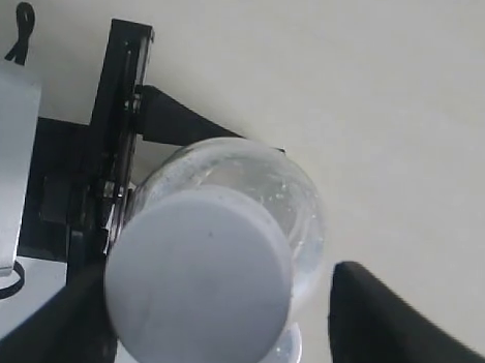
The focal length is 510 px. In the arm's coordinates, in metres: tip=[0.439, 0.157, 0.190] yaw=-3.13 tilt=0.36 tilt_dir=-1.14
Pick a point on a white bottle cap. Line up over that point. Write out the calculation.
White bottle cap: at (202, 288)
Going straight down, the gripper lands at: (226, 301)
Error right in the image ≈ -0.003 m
Error up in the image ≈ 0.008 m
Image right, in the arm's axes = (cos(yaw), sin(yaw)) = (cos(-3.13), sin(-3.13)) = (-1.000, -0.012)
Image up, in the arm's axes = (-sin(yaw), cos(yaw)) = (0.012, -1.000)
Move = error right × image right + error up × image up = -0.003 × (-1.000, -0.012) + 0.008 × (0.012, -1.000) = (0.003, -0.008) m
New position = tip + move = (0.439, 0.157) + (0.003, -0.008) = (0.442, 0.149) m
Distance to move = √(0.003² + (-0.008)²) = 0.009 m
Lined up already (within 0.02 m)? 0.009 < 0.02, so yes
